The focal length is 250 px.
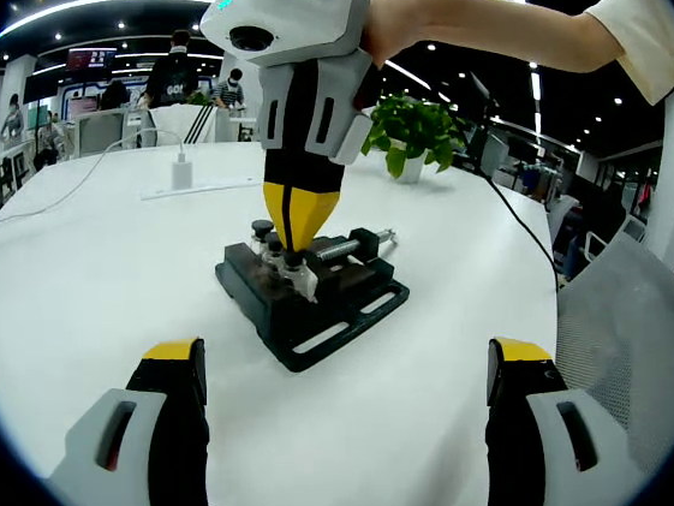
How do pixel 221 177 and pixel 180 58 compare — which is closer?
pixel 221 177

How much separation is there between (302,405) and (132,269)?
21.1 centimetres

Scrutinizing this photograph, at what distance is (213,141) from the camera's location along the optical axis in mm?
937

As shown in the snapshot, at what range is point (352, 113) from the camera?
11.6 centimetres

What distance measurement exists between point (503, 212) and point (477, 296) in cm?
63.7

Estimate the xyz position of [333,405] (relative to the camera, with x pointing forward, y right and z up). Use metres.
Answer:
(0.141, -0.003, -0.097)

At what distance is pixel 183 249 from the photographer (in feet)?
0.823

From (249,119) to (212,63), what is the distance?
303.7 cm

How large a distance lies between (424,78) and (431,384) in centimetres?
566.8

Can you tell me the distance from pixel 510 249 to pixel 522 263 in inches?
2.38

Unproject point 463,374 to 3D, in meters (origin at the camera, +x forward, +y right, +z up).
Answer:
(0.172, 0.101, -0.101)

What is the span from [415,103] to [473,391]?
0.762m

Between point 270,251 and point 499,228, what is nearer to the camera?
point 270,251

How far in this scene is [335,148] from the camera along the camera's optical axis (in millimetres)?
125

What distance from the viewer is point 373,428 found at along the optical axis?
129 millimetres

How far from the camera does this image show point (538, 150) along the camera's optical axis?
354.4cm

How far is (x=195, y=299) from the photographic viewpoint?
193 mm

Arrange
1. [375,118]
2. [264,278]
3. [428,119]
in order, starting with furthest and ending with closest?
[375,118] → [428,119] → [264,278]

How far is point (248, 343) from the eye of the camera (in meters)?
0.171

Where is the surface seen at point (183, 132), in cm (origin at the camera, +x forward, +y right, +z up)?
(83.7, -65.3, 49.0)

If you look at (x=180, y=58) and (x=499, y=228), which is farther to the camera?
(x=180, y=58)

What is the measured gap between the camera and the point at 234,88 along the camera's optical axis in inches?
126.67

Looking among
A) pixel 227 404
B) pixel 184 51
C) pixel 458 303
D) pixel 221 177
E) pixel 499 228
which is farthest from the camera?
pixel 184 51
